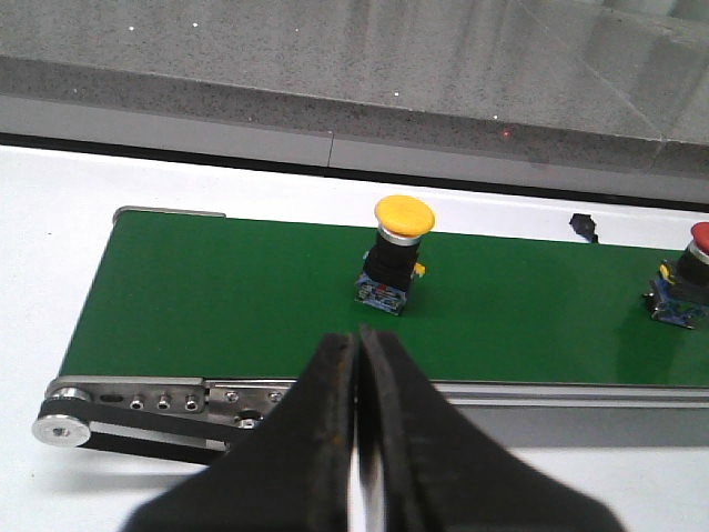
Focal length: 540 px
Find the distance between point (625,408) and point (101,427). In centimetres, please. 32.5 cm
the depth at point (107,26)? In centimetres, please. That's 58.8 cm.
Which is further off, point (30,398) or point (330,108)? Point (330,108) is the more distant one.
